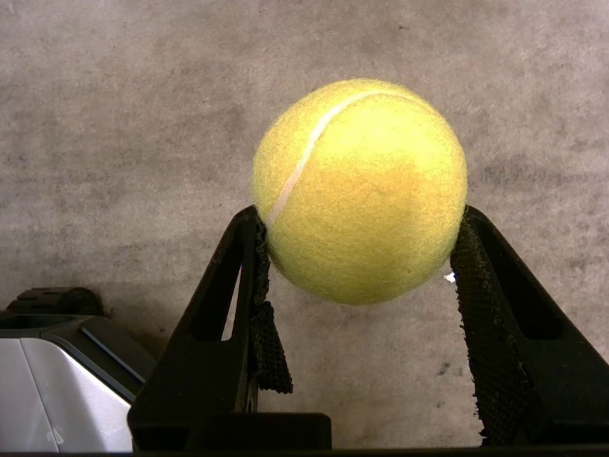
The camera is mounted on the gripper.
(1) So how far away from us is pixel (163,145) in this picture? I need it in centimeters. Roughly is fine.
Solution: Roughly 56 centimeters.
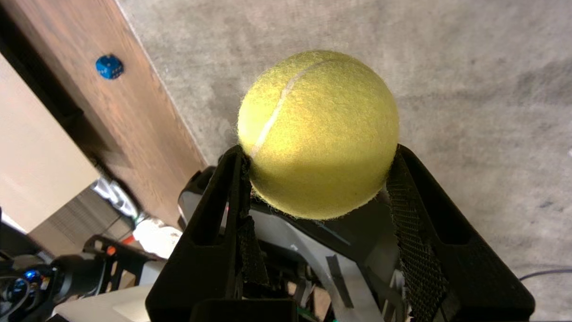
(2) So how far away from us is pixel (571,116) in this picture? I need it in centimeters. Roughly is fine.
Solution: Roughly 43 centimeters.
